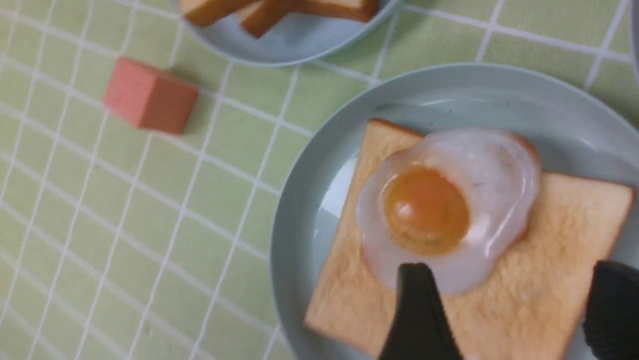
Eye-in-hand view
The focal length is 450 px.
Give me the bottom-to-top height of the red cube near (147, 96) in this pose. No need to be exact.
4 centimetres
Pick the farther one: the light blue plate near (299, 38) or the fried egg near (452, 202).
The light blue plate
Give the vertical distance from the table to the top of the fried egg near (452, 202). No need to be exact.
4 centimetres
